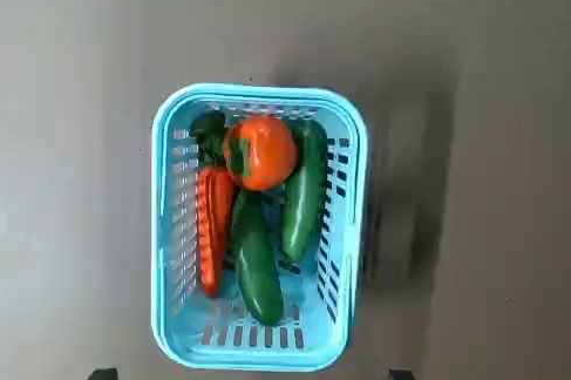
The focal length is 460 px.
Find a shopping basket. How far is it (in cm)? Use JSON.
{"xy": [245, 357], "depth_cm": 44.9}
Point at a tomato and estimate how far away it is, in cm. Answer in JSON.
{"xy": [258, 151], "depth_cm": 48.7}
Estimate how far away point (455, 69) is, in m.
0.56
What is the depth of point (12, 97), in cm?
54.6
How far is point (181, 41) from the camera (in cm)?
54.1
